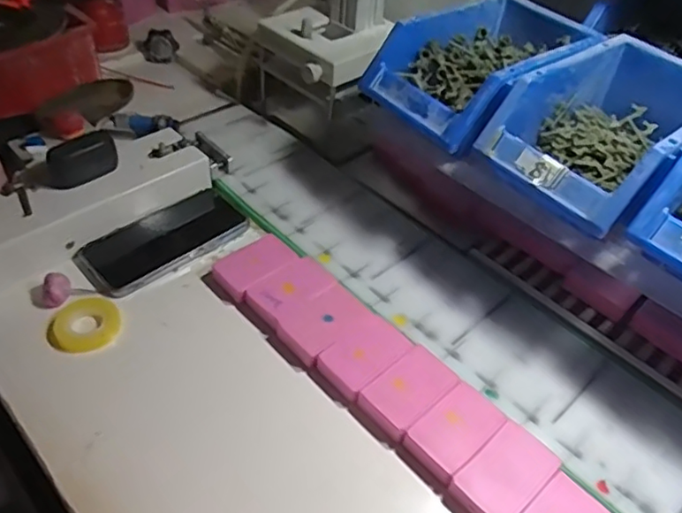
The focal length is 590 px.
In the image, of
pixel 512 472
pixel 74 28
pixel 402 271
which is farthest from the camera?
pixel 74 28

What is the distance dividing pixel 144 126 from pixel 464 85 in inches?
13.51

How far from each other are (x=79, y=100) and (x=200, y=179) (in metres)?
0.206

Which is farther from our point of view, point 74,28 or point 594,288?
point 74,28

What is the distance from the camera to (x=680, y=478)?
0.413 metres

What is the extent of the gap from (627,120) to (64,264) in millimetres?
507

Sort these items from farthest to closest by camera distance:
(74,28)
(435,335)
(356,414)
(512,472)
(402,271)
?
(74,28) → (402,271) → (435,335) → (356,414) → (512,472)

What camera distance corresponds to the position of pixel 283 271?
20.10 inches

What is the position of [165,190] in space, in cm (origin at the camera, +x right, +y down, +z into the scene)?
(-16.8, -6.3, 56.2)

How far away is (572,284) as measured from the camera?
529mm

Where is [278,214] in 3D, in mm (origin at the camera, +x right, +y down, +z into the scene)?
(-62, -42, 585)

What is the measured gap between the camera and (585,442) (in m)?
0.427

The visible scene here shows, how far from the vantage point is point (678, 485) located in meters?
0.409

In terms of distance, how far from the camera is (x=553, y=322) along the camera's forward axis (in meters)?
0.508

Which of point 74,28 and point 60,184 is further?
point 74,28

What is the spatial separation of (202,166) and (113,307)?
0.169 m

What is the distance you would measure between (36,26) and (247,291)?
43.6cm

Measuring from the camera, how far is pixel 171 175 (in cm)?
56.0

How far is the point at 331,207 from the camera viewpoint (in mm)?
594

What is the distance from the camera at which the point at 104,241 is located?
21.29 inches

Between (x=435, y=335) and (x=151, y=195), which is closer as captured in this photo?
(x=435, y=335)

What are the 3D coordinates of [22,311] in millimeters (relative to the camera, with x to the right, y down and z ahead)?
(-265, 46, 490)

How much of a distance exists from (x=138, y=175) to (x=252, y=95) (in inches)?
9.79
